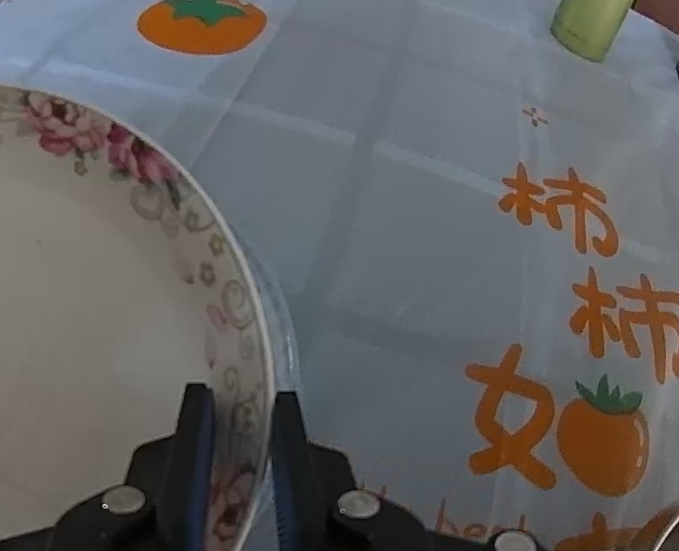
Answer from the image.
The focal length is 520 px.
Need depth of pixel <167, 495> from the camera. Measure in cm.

7.4 centimeters.

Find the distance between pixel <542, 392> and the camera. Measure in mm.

206 millimeters.

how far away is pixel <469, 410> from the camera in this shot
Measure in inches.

7.7 inches.

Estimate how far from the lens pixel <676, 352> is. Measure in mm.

233 millimeters.

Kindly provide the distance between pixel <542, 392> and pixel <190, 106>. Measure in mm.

226 millimeters.

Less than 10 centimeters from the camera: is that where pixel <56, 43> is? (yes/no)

No.

